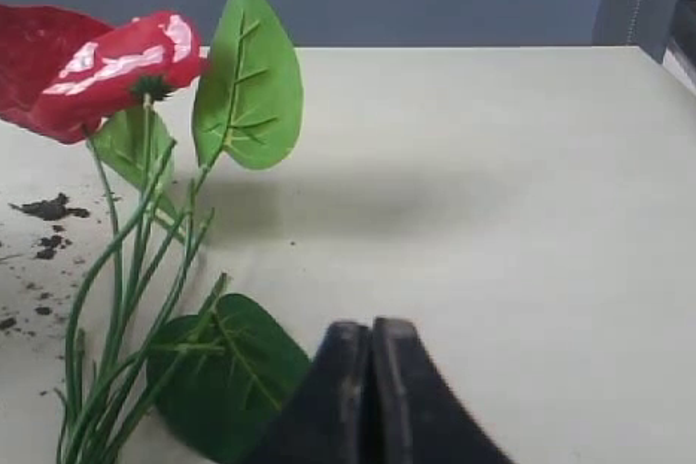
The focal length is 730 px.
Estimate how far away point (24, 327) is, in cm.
38.7
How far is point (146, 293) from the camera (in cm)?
41.3
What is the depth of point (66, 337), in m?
0.37
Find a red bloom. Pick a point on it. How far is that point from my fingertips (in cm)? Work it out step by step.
Where the fingertips would meet: pixel (371, 372), depth ≈ 12.0 cm
Red bloom: pixel (57, 69), depth ≈ 45.0 cm
Ahead = object depth - fingertip depth = 45.0 - 12.0 = 33.0 cm
Right of the fingertips ≈ -19.3 cm
Down from the fingertips ≈ -9.7 cm
Total distance = sqrt(ahead^2 + right^2 + down^2) = sqrt(33.0^2 + (-19.3)^2 + (-9.7)^2) = 39.4 cm
